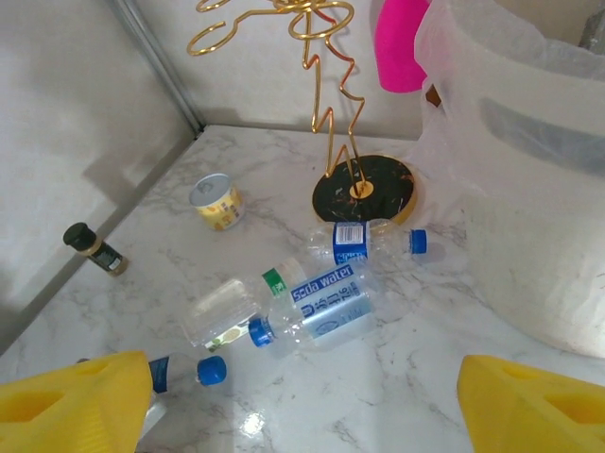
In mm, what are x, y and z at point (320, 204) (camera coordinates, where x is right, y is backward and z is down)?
(28, -557, -38)

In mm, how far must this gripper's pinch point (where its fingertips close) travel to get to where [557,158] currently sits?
183

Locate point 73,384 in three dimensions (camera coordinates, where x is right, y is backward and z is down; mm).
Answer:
(-45, -73, 31)

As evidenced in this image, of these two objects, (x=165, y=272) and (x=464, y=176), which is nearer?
(x=464, y=176)

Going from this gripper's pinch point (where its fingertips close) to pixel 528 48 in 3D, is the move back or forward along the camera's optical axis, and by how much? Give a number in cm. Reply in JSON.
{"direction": "forward", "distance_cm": 8.4}

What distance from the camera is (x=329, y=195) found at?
0.562 m

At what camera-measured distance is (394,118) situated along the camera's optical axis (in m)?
0.626

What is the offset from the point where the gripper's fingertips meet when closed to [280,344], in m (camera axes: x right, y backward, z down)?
(-0.028, -0.362, 0.105)

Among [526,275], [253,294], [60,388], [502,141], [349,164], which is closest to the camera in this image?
[60,388]

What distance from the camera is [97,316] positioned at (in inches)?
22.90

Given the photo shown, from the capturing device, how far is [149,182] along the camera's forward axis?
83.5 centimetres

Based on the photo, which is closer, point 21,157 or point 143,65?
point 21,157

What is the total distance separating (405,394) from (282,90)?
0.553 meters

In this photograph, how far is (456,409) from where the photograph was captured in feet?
1.166

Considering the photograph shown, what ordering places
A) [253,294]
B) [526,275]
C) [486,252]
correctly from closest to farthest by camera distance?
[526,275]
[486,252]
[253,294]

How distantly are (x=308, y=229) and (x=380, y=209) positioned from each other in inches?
4.42

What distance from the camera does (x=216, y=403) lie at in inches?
17.05

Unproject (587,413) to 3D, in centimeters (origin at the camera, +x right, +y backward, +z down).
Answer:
(5.4, -7.0, 3.5)

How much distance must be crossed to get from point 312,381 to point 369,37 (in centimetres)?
47.1

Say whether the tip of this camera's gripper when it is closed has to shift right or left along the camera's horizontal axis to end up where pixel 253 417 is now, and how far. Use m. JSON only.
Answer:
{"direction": "left", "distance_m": 0.054}

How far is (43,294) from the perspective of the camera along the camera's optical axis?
68.6 cm

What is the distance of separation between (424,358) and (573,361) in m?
0.135

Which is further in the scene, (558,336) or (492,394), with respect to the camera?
(558,336)

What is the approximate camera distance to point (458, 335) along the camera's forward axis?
1.304ft

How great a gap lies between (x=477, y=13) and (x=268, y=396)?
15.78 inches

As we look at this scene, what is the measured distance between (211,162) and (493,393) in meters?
0.736

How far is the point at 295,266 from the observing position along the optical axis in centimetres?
47.8
